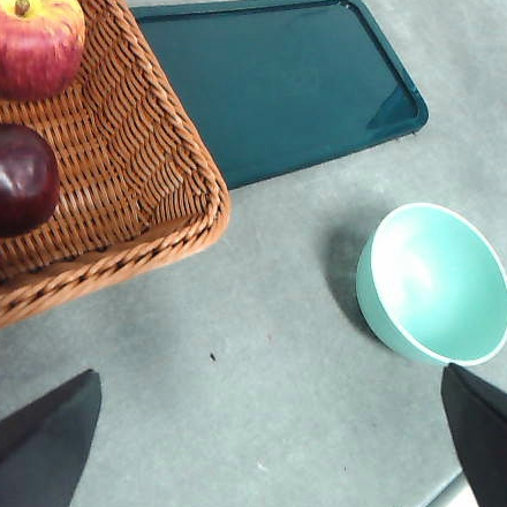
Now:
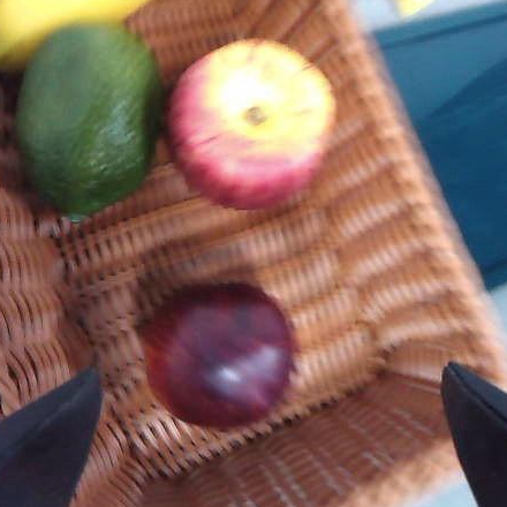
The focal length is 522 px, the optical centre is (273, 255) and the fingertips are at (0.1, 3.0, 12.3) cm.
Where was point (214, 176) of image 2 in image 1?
out of view
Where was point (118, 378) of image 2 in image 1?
out of view
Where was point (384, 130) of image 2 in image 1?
[132, 35]
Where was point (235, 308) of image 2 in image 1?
[5, 126]
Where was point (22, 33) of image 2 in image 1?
out of view
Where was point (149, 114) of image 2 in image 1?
out of view
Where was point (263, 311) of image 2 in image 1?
[29, 132]
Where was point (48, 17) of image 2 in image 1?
out of view
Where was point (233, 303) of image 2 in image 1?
[3, 124]
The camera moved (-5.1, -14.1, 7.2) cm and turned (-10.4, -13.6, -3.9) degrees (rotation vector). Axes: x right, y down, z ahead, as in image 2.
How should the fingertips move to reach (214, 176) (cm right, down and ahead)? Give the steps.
Same point in image 1: out of view, so can't triangulate
Depth by eye ~ 20.8 cm
Right of the camera = (x - centre x) * depth / focal length = (214 - 273) * 20.8 / 522 = -2.4 cm
Down from the camera = (y - centre y) * depth / focal length = (176 - 255) * 20.8 / 522 = -3.1 cm
From the fingertips = (right, down, depth) - fingertips = (-2.4, -3.1, 20.8) - (0.1, 3.0, 12.3) = (-2.5, -6.1, 8.5) cm
Between the fingers? no
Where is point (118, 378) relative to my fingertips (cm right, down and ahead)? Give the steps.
Same point in image 1: out of view, so can't triangulate
Depth by eye ~ 24.1 cm
Right of the camera = (x - centre x) * depth / focal length = (118 - 273) * 24.1 / 522 = -7.2 cm
Down from the camera = (y - centre y) * depth / focal length = (378 - 255) * 24.1 / 522 = 5.7 cm
From the fingertips = (right, down, depth) - fingertips = (-7.2, 5.7, 24.1) - (0.1, 3.0, 12.3) = (-7.3, 2.7, 11.8) cm
Between the fingers? no
